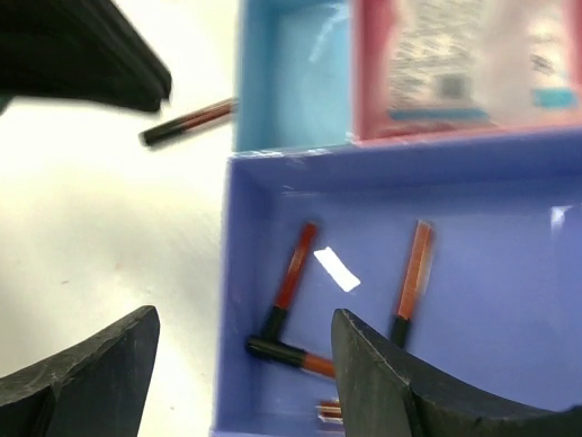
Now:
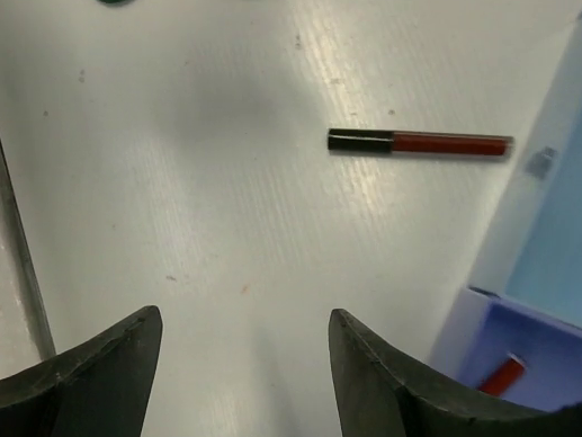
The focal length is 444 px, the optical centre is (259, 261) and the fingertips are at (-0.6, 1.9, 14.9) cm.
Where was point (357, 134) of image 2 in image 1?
[161, 130]
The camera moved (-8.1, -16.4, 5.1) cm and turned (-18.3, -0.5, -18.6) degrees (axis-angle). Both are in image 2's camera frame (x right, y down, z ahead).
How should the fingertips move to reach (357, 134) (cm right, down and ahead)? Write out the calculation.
Match in image 1: (161, 130)
Lens distortion: small
Corrected for the turn = (161, 130) rotated by (18.3, 0.5, 18.6) degrees = (229, -75)
Parallax in y = -75 - 134 = -209 px
Pixels from centre = -75 - 261 = -336 px
Depth = (focal length * move down - pixels from centre * move ahead) / parallax = (444 * (-16.4) - (-336) * 5.1) / (-209) = (-7281.6 - (-1713.6)) / (-209) = -5568 / (-209) = 26.6 cm
Right of the camera = (x - centre x) * depth / focal length = (357 - 259) * 26.6 / 444 = 5.9 cm
Down from the camera = (y - centre y) * depth / focal length = (134 - 261) * 26.6 / 444 = -7.6 cm
From the fingertips = (right, down, depth) - fingertips = (5.9, -7.6, 26.6) - (-0.6, 1.9, 14.9) = (6.5, -9.5, 11.7) cm
Would closing now pinch that exact spot? no
